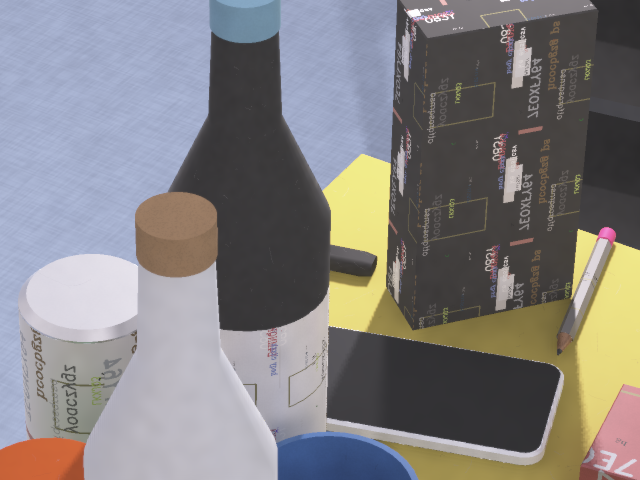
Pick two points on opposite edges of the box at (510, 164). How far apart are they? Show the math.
Physical size ≈ 10.0 cm
Edges: (391, 160), (583, 168)
Size in the image = √((583 − 391)² + (168 − 160)²) = 192 px
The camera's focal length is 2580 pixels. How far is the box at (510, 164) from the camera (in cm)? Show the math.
Distance = focal length × physical size / size in the image = 2580 × 10.0 / 192 = 134.4 cm
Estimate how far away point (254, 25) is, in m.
1.065
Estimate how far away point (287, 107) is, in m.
2.863
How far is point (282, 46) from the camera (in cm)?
296.5
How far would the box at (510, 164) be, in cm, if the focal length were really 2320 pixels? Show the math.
Distance = focal length × physical size / size in the image = 2320 × 10.0 / 192 = 120.8 cm
